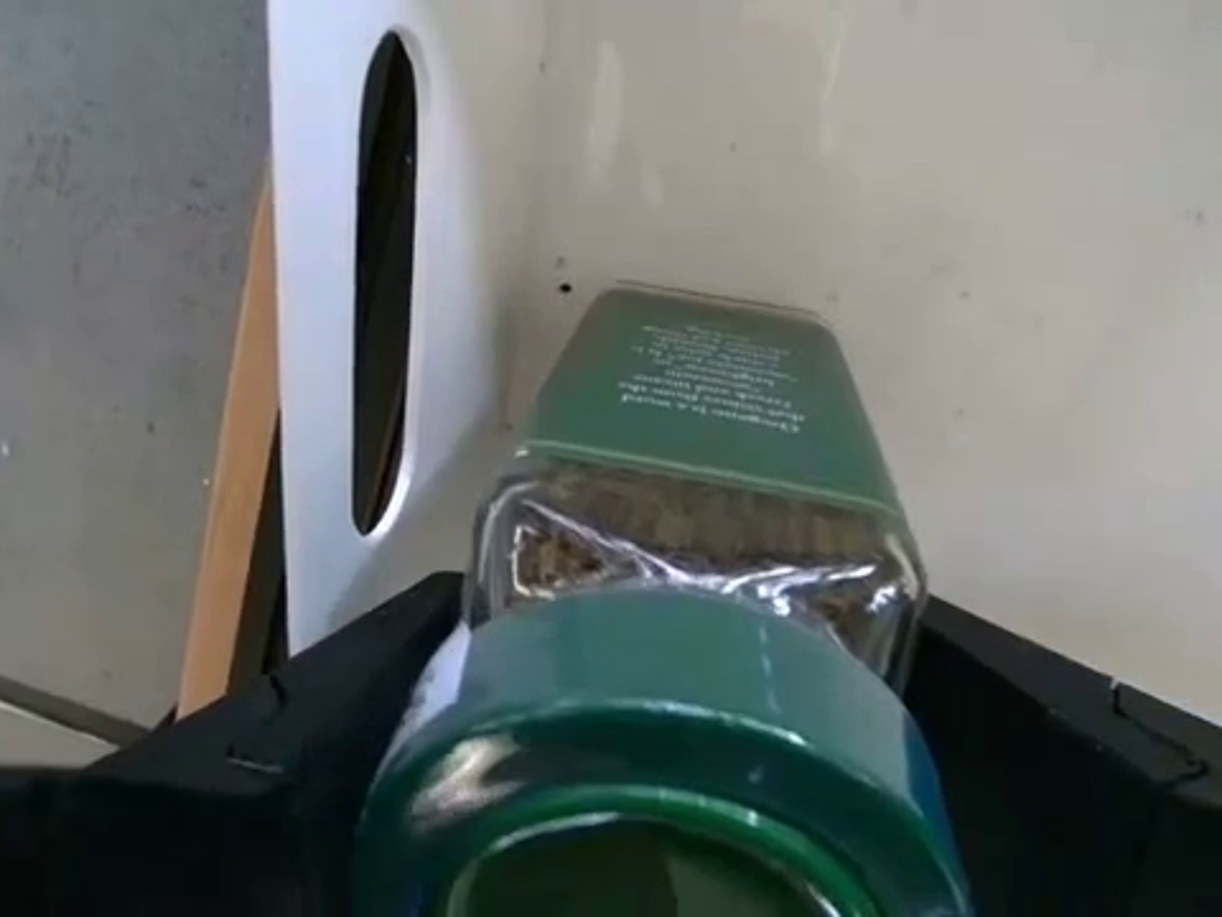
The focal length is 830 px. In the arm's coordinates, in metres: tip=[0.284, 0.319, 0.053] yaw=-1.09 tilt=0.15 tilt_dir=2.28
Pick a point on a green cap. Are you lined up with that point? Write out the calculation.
Green cap: at (678, 678)
Going straight down, the gripper lands at: (677, 465)
Gap right in the image ≈ 0.004 m
Gap up in the image ≈ 0.021 m (measured in the arm's xy plane; from this camera angle, the point appears below the landing spot)
Image right, in the arm's axes = (cos(yaw), sin(yaw)) = (cos(-1.09), sin(-1.09)) = (0.462, -0.887)
Image up, in the arm's axes = (-sin(yaw), cos(yaw)) = (0.887, 0.462)
Move = gap right × image right + gap up × image up = 0.004 × (0.462, -0.887) + 0.021 × (0.887, 0.462) = (0.020, 0.006) m
New position = tip + move = (0.284, 0.319) + (0.020, 0.006) = (0.304, 0.325) m
Length of the move = √(0.020² + 0.006²) = 0.021 m
Lined up (within 0.02 m)? 0.021 ≥ 0.02, so no
